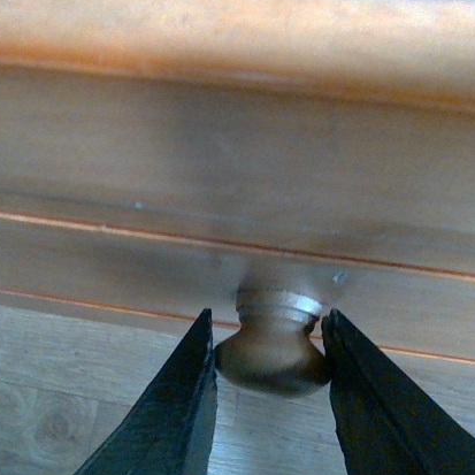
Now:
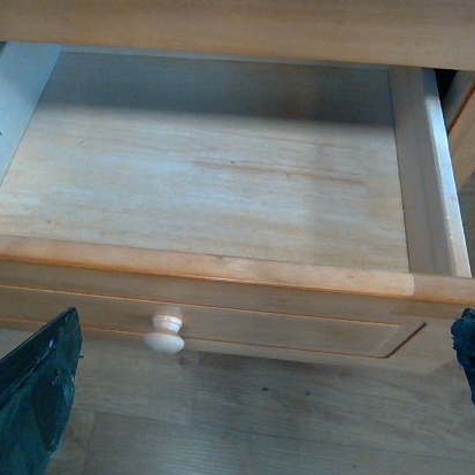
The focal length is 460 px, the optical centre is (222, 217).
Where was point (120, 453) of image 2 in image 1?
hidden
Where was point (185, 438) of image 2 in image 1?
[227, 444]
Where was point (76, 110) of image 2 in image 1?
out of view
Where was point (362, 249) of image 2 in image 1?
out of view
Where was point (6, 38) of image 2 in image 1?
out of view
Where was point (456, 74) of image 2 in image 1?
out of view
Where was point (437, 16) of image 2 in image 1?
out of view
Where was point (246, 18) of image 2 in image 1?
out of view
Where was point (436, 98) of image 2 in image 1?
out of view
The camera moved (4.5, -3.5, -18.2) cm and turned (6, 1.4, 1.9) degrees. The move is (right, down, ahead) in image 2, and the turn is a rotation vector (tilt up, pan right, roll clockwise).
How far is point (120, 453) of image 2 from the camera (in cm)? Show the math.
Match in image 1: hidden, so can't triangulate
Depth ≈ 53.1 cm
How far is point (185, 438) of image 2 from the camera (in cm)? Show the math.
Match in image 1: (227, 444)
Lens distortion: small
With the camera's turn undone = (227, 444) rotated by (-6, -1.4, -1.9) degrees = (225, 507)
Parallax in y = 507 − 438 = 69 px
Pixels from centre = 507 − 217 = 290 px
Depth = (focal length × move down − pixels from centre × move ahead) / parallax = (460 × (-3.5) − 290 × (-18.2)) / 69 = (-1610 − (-5278)) / 69 = 3668 / 69 = 53.2 cm
